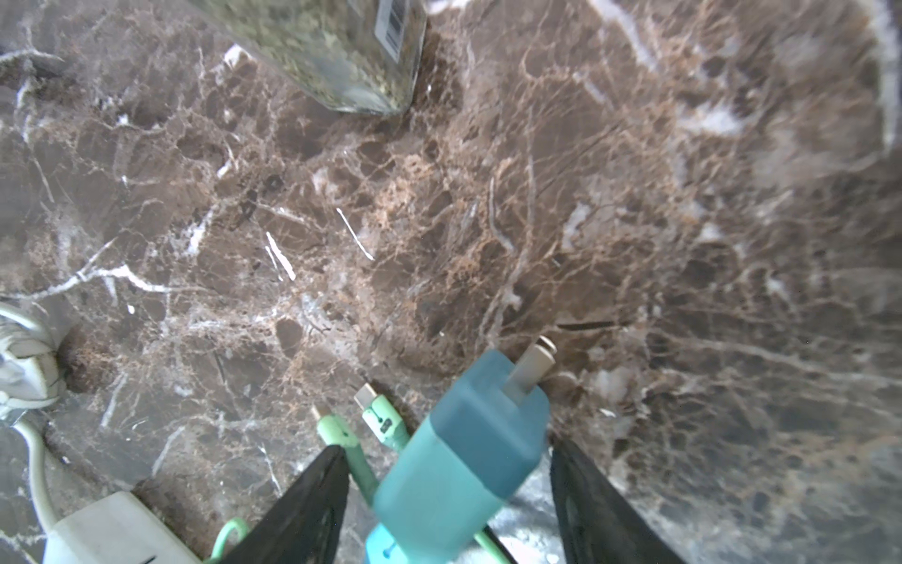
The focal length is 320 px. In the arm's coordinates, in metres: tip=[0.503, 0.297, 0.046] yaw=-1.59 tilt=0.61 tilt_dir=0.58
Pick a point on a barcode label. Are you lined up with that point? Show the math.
Barcode label: at (392, 24)
Where the gripper would land if lowered straight down: (447, 459)
Offset right in the image ≈ -0.016 m
Offset up in the image ≈ 0.127 m
Image right, in the arm's axes = (cos(yaw), sin(yaw)) = (cos(-1.59), sin(-1.59)) = (-0.019, -1.000)
Image up, in the arm's axes = (-sin(yaw), cos(yaw)) = (1.000, -0.019)
Move = offset right × image right + offset up × image up = -0.016 × (-0.019, -1.000) + 0.127 × (1.000, -0.019) = (0.127, 0.014) m
Target = tip + move = (0.503, 0.297) + (0.127, 0.014) = (0.630, 0.311) m
Distance to move = √(0.127² + 0.014²) = 0.128 m
Lined up (within 0.02 m)? 0.128 ≥ 0.02, so no
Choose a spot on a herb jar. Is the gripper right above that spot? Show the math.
Herb jar: at (332, 49)
Where the gripper would land if lowered straight down: (447, 459)
Offset right in the image ≈ -0.026 m
Offset up in the image ≈ 0.112 m
Image right, in the arm's axes = (cos(yaw), sin(yaw)) = (cos(-1.59), sin(-1.59)) = (-0.019, -1.000)
Image up, in the arm's axes = (-sin(yaw), cos(yaw)) = (1.000, -0.019)
Move = offset right × image right + offset up × image up = -0.026 × (-0.019, -1.000) + 0.112 × (1.000, -0.019) = (0.112, 0.024) m
Target = tip + move = (0.503, 0.297) + (0.112, 0.024) = (0.615, 0.321) m
Distance to move = √(0.112² + 0.024²) = 0.115 m
Lined up (within 0.02 m)? 0.115 ≥ 0.02, so no
